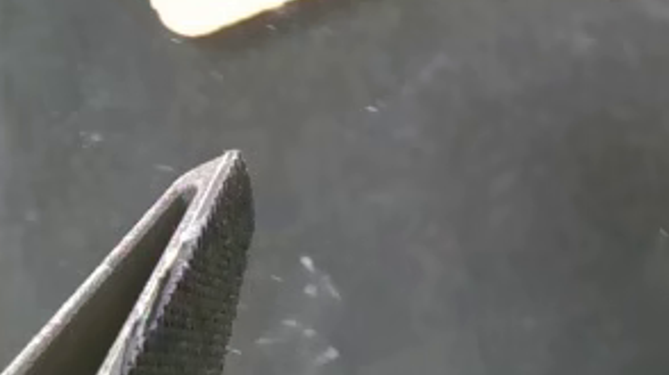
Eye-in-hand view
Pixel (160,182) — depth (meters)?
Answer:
0.475 m.
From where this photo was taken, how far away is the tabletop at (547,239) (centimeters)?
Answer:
38.8 cm.
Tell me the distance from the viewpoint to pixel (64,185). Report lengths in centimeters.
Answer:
49.5 cm.
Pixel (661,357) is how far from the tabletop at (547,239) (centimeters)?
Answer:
8.5 cm.
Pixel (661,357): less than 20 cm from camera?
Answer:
No.
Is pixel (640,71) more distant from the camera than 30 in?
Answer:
No.
